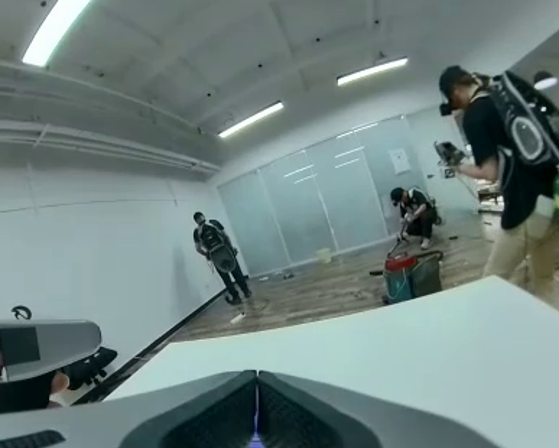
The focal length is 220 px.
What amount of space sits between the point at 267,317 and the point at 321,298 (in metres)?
0.650

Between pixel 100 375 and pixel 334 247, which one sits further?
pixel 334 247

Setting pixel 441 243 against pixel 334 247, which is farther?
pixel 334 247

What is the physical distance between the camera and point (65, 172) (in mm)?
2020

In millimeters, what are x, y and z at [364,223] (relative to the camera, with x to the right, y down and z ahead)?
(1668, -45, 4226)

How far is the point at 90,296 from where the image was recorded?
5.891ft

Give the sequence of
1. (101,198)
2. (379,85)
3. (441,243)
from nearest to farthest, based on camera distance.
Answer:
(101,198)
(441,243)
(379,85)

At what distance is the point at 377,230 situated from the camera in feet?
13.659

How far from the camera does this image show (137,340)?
2073mm

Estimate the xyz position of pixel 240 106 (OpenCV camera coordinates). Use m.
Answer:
(-0.733, -2.394, 4.233)

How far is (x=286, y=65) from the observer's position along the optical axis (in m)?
3.501

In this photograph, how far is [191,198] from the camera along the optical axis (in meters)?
4.333

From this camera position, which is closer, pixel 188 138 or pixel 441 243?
pixel 441 243

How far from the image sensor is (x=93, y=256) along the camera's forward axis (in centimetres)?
202.7

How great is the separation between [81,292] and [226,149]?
415.8cm

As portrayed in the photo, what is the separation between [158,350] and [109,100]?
135.16 inches

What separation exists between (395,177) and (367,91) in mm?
1796

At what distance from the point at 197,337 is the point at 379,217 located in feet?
12.450

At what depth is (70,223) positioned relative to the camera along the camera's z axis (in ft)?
6.224

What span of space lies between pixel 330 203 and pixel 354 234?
0.791 meters

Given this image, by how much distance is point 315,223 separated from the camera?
14.681ft

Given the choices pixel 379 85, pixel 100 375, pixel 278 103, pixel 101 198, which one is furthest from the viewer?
pixel 379 85

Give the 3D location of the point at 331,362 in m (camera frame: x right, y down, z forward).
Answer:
(0.089, 0.218, 0.304)
